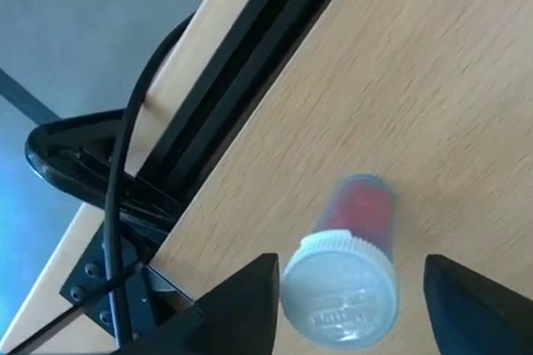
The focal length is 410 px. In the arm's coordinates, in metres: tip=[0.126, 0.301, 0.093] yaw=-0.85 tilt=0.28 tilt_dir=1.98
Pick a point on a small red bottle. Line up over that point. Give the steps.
Small red bottle: pixel (343, 272)
Going straight down, the gripper lands at: (354, 271)
Error right in the picture ~ 0.001 m
Error up in the picture ~ 0.009 m
Picture right, in the arm's axes = (cos(yaw), sin(yaw)) = (cos(-0.85), sin(-0.85)) = (0.660, -0.751)
Picture up, in the arm's axes = (-sin(yaw), cos(yaw)) = (0.751, 0.660)
Move = error right * picture right + error up * picture up = 0.001 * (0.660, -0.751) + 0.009 * (0.751, 0.660) = (0.007, 0.005) m
Target = tip + move = (0.126, 0.301) + (0.007, 0.005) = (0.133, 0.306) m
Length of the move = sqrt(0.007**2 + 0.005**2) = 0.009 m
Already lined up (within 0.02 m)? 0.009 < 0.02, so yes
